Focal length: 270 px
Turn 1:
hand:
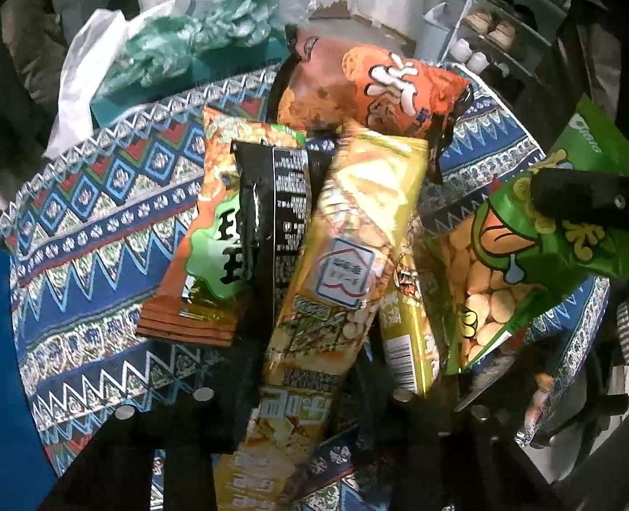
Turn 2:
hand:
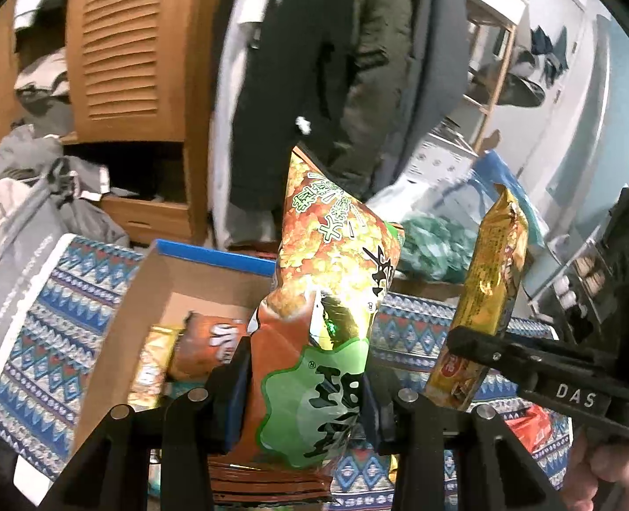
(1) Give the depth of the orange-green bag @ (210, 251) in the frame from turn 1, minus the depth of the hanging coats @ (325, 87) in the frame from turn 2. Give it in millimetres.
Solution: -315 mm
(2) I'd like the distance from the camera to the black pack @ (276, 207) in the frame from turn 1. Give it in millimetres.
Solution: approximately 120 mm
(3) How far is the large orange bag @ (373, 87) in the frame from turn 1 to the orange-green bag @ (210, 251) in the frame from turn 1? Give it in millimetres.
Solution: approximately 146 mm
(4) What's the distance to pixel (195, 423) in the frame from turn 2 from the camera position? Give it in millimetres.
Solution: approximately 59 mm
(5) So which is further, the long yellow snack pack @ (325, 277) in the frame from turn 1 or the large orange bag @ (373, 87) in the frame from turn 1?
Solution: the large orange bag
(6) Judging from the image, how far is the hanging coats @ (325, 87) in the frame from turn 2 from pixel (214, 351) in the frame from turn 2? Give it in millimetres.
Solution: approximately 479 mm
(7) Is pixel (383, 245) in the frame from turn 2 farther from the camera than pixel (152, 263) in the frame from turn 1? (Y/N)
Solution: N
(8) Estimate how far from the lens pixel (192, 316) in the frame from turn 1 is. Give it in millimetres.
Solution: approximately 124 mm
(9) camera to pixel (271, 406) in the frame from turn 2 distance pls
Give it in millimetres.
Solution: approximately 82 mm
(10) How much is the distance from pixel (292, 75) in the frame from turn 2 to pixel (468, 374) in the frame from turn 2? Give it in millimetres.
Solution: approximately 501 mm
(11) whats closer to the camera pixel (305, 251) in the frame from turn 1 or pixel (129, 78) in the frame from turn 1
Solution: pixel (305, 251) in the frame from turn 1
